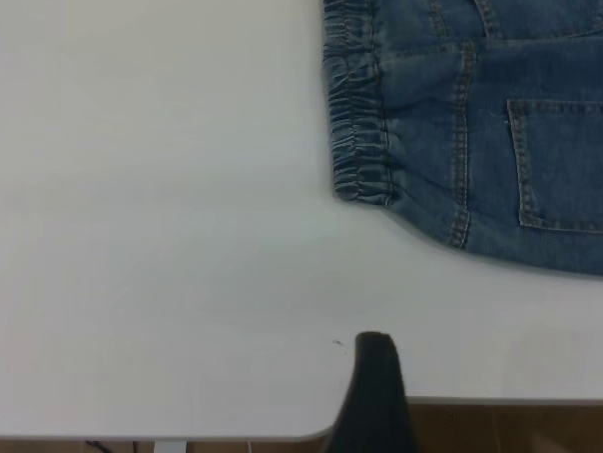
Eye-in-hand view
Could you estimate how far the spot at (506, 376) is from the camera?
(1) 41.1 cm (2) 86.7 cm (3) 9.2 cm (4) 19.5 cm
1
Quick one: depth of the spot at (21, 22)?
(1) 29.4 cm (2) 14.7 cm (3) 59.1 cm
3
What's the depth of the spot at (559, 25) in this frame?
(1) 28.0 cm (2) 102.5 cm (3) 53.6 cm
3
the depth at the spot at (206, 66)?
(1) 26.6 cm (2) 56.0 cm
2
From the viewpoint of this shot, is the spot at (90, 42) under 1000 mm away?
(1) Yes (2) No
1
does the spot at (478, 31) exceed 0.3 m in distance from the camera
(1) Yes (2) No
1
